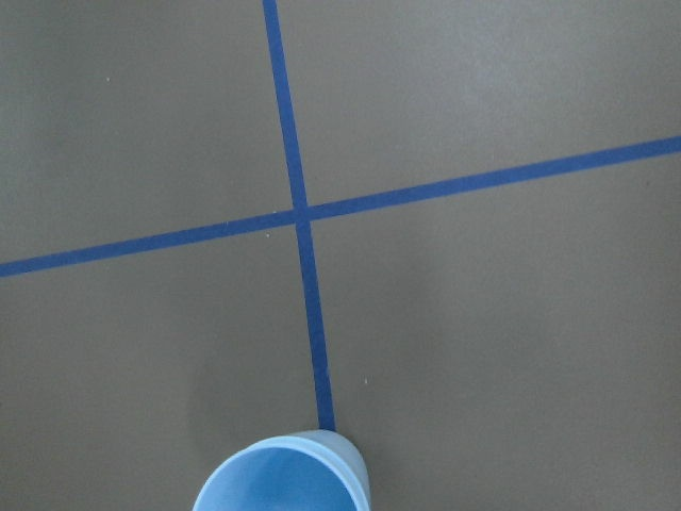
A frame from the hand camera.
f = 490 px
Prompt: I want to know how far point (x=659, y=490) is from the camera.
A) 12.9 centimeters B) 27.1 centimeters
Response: B

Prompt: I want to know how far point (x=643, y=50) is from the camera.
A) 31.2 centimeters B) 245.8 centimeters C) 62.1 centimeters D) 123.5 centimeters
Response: A

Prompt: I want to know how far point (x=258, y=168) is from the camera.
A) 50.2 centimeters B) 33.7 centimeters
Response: B

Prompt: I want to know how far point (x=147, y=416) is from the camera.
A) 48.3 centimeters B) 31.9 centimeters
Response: B

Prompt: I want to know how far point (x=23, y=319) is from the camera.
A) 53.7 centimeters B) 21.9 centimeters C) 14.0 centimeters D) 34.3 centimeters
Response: D

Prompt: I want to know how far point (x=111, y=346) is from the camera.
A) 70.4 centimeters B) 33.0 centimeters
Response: B

